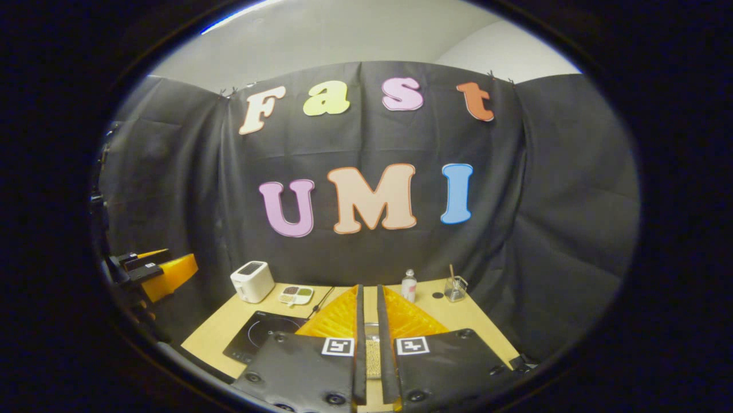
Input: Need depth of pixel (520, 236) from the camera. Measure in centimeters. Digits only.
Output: 73.1
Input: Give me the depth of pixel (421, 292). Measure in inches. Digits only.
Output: 29.8
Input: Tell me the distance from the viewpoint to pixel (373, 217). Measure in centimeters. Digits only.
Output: 78.8
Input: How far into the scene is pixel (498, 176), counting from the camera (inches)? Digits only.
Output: 28.8
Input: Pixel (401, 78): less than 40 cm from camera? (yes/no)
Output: no
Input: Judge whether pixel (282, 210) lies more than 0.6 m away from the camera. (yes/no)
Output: yes
